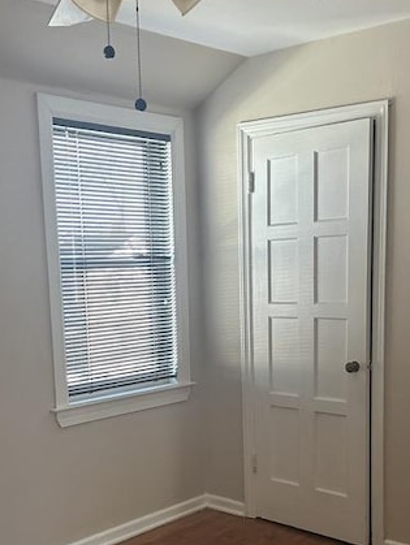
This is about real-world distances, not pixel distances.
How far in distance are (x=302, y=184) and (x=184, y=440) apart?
1.56 m

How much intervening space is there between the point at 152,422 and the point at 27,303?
1.03 meters

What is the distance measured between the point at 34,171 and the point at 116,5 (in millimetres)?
1779

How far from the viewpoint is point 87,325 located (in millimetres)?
3733

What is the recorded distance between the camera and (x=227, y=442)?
13.9ft

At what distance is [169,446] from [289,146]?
1.73 meters

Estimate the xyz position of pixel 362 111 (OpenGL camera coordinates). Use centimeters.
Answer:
(72, 73, -361)

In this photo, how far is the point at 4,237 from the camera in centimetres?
337

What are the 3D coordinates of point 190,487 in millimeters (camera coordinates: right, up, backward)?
(-82, -1250, -4235)

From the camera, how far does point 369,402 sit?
11.7ft

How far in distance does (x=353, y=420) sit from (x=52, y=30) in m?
2.21

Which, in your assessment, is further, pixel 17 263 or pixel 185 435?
pixel 185 435

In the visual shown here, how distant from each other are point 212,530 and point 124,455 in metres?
0.64

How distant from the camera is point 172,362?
4190 millimetres

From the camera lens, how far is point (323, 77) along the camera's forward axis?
12.4ft

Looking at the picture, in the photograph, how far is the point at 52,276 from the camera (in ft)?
11.6

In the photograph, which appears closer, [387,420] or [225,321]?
[387,420]

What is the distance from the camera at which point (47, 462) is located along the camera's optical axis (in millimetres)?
3484

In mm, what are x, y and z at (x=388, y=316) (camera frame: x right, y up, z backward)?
(855, -212, -3521)

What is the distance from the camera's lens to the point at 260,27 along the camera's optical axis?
11.7 feet
